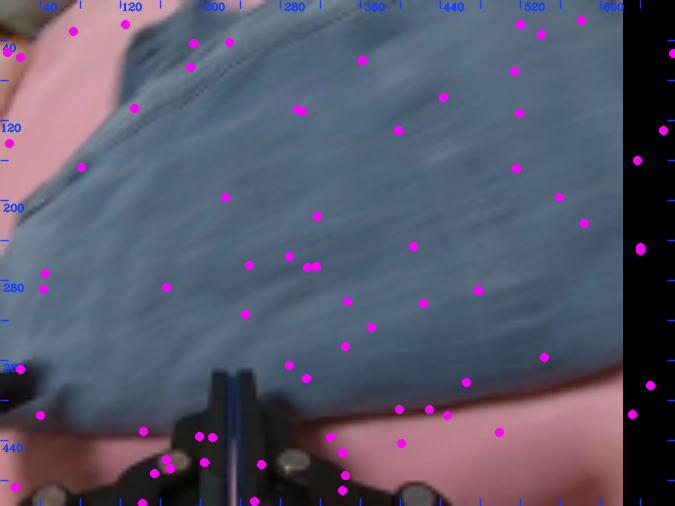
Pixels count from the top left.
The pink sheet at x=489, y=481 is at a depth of 9.4 centimeters.
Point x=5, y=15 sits 147.9 centimeters from the camera.
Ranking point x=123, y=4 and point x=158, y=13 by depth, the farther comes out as point x=123, y=4.
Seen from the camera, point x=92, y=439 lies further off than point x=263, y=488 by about 9.6 centimeters.
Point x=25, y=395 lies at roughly 16.5 centimeters from the camera.
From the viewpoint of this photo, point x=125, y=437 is 15.9 centimeters away.
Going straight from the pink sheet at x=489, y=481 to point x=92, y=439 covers 18.6 centimeters.
